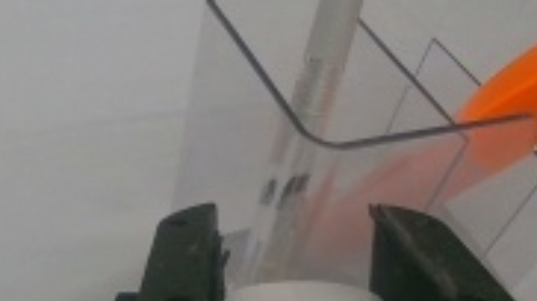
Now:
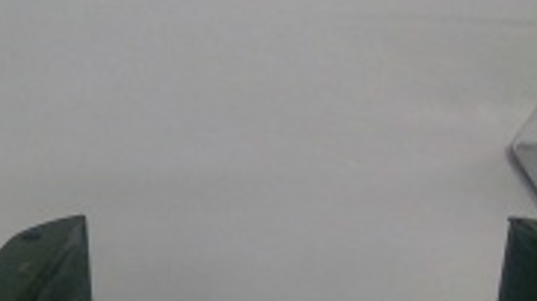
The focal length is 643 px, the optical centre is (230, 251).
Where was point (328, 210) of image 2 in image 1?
out of view
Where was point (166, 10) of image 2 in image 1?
out of view
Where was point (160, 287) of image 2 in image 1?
out of view
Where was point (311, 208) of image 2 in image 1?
out of view
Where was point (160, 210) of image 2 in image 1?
out of view
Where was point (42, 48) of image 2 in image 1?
out of view
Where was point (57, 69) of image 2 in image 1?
out of view
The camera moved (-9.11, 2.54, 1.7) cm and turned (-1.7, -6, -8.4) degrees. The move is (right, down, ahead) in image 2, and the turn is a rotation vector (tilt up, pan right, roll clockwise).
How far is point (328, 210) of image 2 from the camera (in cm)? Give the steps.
In image 1: out of view, so can't triangulate
Depth ≈ 18.6 cm
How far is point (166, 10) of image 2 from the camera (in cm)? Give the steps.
In image 1: out of view, so can't triangulate
Depth ≈ 22.9 cm
